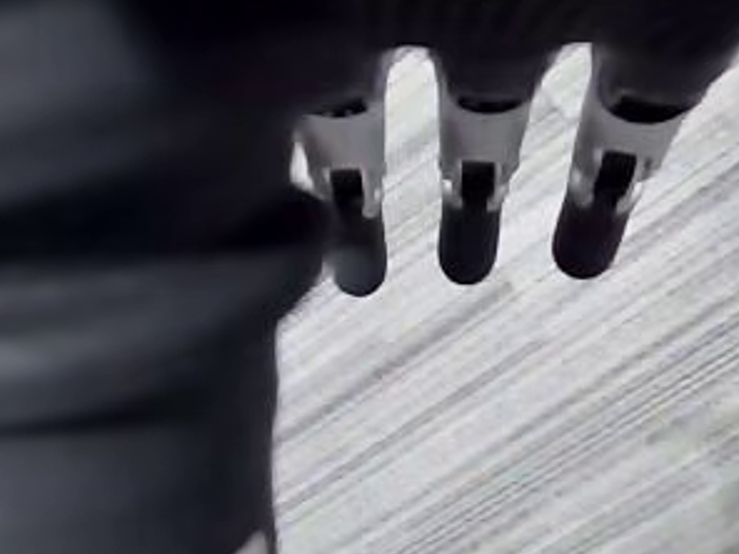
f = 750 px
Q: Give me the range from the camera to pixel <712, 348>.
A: About 59 cm.
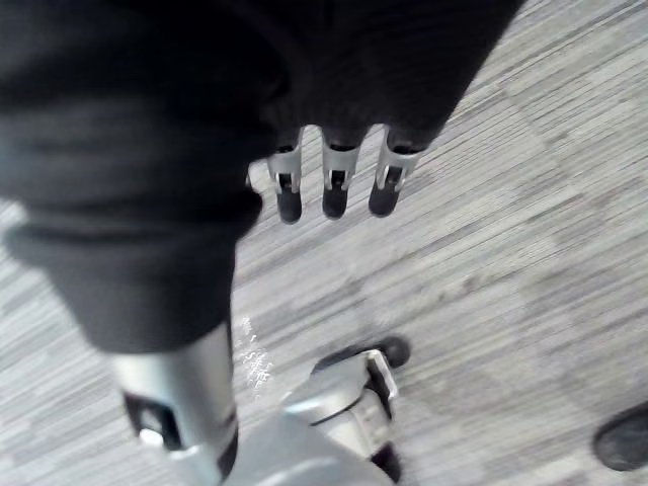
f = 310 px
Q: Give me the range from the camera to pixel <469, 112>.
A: About 54 cm.
